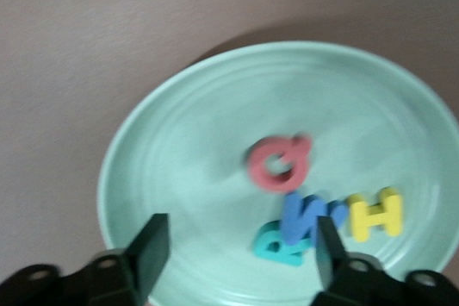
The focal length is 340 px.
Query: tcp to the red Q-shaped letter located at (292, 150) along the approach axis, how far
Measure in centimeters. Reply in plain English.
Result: For the fingertips to be even with the red Q-shaped letter located at (292, 150), the arm must advance 2.3 centimeters.
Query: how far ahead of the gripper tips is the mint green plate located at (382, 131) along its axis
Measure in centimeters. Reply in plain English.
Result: Depth-wise, along the approach, the mint green plate located at (382, 131) lies in front of the fingers by 2.6 centimeters.
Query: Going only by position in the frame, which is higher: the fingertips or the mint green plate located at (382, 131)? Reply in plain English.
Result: In the frame, the mint green plate located at (382, 131) appears higher than the fingertips.
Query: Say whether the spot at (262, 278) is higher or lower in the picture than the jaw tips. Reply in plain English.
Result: In the picture, the spot at (262, 278) appears lower than the jaw tips.
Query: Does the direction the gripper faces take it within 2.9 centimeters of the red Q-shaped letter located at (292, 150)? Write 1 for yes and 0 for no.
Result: 0
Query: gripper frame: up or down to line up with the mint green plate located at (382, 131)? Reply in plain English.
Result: For pointing at the mint green plate located at (382, 131), the required vertical shift in the gripper's frame is up.
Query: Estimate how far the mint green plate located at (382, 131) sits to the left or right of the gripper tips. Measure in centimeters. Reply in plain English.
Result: Measured left/right from the fingertips, the mint green plate located at (382, 131) sits 7.7 centimeters right.
